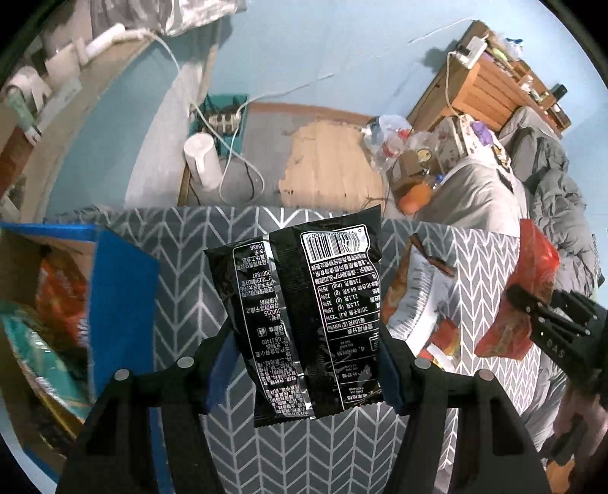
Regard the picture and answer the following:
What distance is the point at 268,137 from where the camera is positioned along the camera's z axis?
1.08 m

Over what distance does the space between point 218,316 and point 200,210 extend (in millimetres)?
115

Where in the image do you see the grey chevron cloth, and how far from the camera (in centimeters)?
(182,266), 21.8 centimeters

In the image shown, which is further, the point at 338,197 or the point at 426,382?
the point at 338,197

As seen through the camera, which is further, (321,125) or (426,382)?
(321,125)

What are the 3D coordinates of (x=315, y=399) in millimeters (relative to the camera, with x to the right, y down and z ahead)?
(6, 68, 95)

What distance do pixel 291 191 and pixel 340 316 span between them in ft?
3.25

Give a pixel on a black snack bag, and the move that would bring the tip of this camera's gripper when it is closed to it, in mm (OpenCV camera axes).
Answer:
(308, 315), offset (3, -9, -34)

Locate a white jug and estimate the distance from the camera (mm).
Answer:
[203,160], 742 mm

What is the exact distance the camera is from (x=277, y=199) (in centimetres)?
101.2

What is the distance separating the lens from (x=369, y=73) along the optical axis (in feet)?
2.83

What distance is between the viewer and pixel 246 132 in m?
1.07

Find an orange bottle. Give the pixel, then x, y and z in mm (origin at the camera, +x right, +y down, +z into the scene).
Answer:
(414, 198), at (525, -268, 976)

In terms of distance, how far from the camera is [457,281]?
0.27 meters

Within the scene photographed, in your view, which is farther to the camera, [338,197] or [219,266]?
[338,197]

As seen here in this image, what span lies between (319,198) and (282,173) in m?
0.21

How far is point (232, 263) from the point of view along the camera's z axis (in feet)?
0.34

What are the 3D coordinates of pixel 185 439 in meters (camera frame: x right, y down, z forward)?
(-0.031, 0.048, 0.041)

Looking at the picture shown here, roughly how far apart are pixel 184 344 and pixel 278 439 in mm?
140

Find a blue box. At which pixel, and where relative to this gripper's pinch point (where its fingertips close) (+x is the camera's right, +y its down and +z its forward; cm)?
(118, 289), offset (-13.7, -1.0, 0.2)

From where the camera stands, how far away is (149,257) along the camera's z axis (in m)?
0.19

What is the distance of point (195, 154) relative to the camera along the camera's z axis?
731 millimetres
